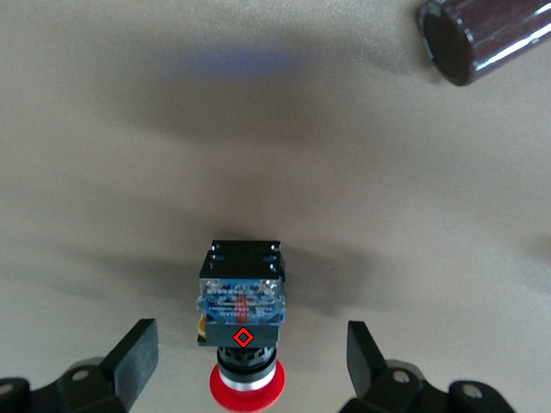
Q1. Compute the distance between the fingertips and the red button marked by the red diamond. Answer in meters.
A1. 0.020 metres from the fingertips.

